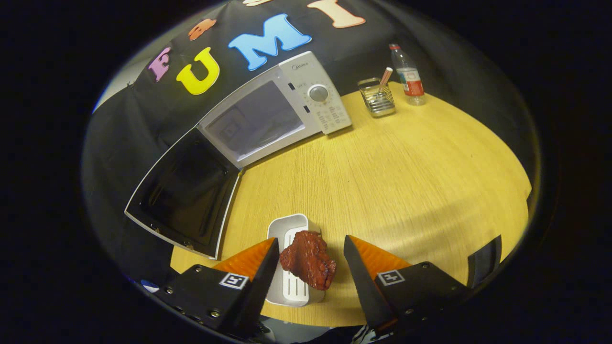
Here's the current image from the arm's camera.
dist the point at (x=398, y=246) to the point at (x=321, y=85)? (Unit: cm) 35.9cm
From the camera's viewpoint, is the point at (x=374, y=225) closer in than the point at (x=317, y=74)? yes
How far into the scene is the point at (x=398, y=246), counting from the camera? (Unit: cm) 16.5cm
